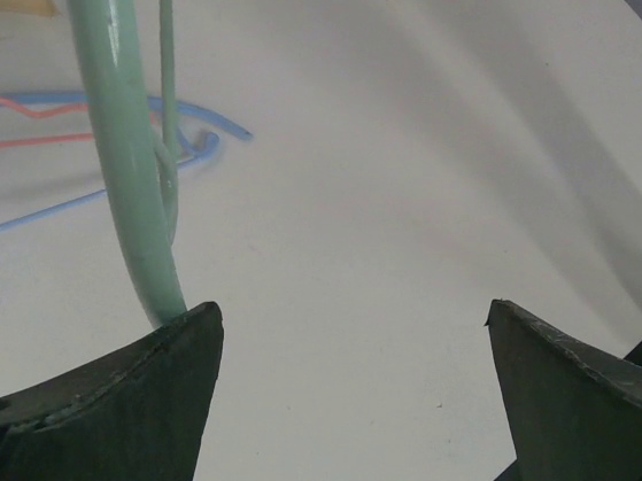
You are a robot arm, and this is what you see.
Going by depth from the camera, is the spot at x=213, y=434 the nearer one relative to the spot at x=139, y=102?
no
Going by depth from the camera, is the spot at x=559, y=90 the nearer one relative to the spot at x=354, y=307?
no
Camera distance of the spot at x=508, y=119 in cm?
49.9cm
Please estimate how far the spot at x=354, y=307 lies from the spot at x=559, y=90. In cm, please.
34.6cm
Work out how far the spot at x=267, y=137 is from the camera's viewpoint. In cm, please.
44.6cm
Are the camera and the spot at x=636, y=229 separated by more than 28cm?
yes
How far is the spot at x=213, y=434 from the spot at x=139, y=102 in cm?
29.9cm
